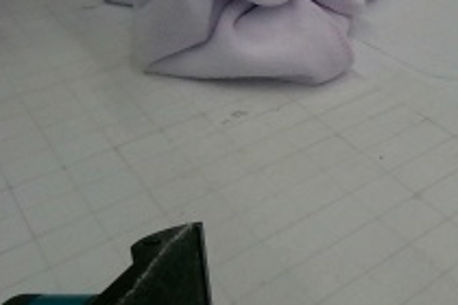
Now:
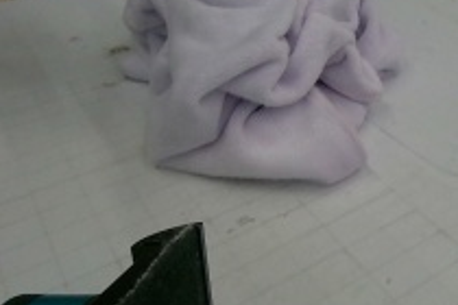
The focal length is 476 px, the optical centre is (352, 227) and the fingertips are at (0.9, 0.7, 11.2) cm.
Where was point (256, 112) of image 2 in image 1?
[245, 14]
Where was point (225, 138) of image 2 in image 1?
[216, 37]
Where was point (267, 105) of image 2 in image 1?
[256, 3]
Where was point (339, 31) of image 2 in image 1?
out of view
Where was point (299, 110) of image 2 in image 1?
[287, 12]
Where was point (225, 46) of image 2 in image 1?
out of view
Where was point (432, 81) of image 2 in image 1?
[411, 4]
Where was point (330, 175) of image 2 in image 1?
[320, 72]
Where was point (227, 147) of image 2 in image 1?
[218, 45]
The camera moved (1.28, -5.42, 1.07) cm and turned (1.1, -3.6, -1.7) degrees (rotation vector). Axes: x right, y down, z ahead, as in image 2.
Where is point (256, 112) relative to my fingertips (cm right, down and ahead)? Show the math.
Match in image 1: (245, 14)
Lens distortion: small
With the camera's turn undone = (245, 14) rotated by (-1.1, 3.6, 1.7) degrees = (283, 25)
Parallax in y = 25 − 112 = -87 px
Pixels from centre = 25 − 227 = -202 px
Depth = (focal length × move down − pixels from centre × move ahead) ÷ parallax = (476 × (-5.42) − (-202) × 1.07) ÷ (-87) = (-2579.92 − (-216.14)) ÷ (-87) = -2363.78 ÷ (-87) = 27.2 cm
Right of the camera = (x − centre x) × depth ÷ focal length = (256 − 352) × 27.2 ÷ 476 = -5.5 cm
Down from the camera = (y − centre y) × depth ÷ focal length = (112 − 227) × 27.2 ÷ 476 = -6.6 cm
Offset = (right, down, depth) − fingertips = (-5.5, -6.6, 27.2) − (0.9, 0.7, 11.2) = (-6.4, -7.3, 16.0) cm
Between the fingers? no
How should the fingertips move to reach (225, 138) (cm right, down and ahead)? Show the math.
Match in image 1: (216, 37)
Lens distortion: small
With the camera's turn undone = (216, 37) rotated by (-1.1, 3.6, 1.7) degrees = (254, 47)
Parallax in y = 47 − 138 = -91 px
Pixels from centre = 47 − 227 = -180 px
Depth = (focal length × move down − pixels from centre × move ahead) ÷ parallax = (476 × (-5.42) − (-180) × 1.07) ÷ (-91) = (-2579.92 − (-192.6)) ÷ (-91) = -2387.32 ÷ (-91) = 26.2 cm
Right of the camera = (x − centre x) × depth ÷ focal length = (225 − 352) × 26.2 ÷ 476 = -7.0 cm
Down from the camera = (y − centre y) × depth ÷ focal length = (138 − 227) × 26.2 ÷ 476 = -4.9 cm
Offset = (right, down, depth) − fingertips = (-7.0, -4.9, 26.2) − (0.9, 0.7, 11.2) = (-7.9, -5.6, 15.0) cm
Between the fingers? no
